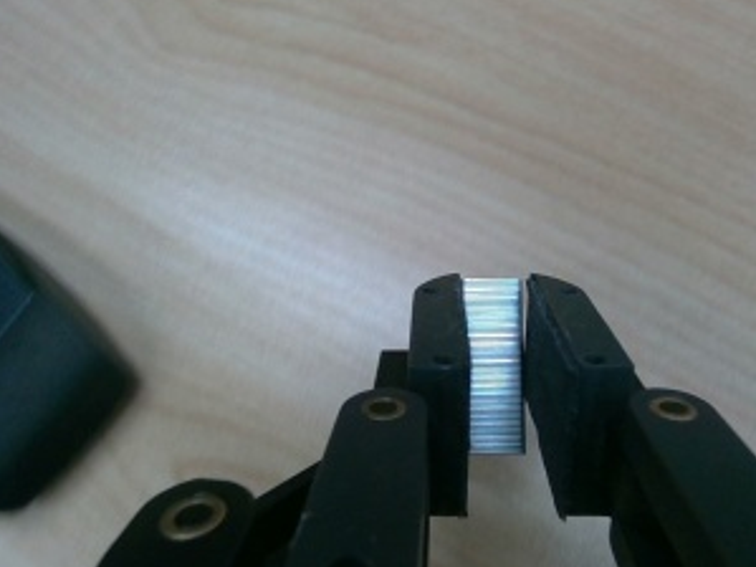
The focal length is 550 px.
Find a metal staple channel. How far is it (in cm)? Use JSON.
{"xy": [489, 294], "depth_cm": 10.5}
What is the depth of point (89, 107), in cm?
16.2
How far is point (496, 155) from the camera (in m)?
0.15
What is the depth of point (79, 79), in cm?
16.6
